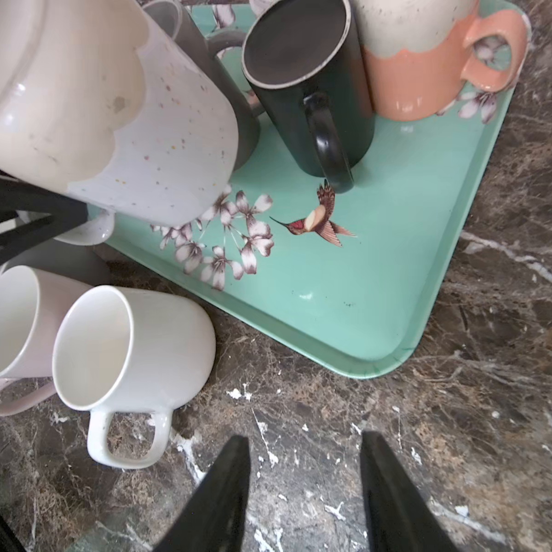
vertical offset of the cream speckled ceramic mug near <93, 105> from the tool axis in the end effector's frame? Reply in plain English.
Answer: 88 mm up relative to the gripper axis.
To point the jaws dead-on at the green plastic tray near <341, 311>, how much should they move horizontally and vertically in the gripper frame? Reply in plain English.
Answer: It's 31 mm right and 48 mm down.
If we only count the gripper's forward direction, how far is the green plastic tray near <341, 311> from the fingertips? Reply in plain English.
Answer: About 144 mm, forward only.
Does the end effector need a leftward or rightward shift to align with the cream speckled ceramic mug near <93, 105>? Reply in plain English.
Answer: I'm going with left.
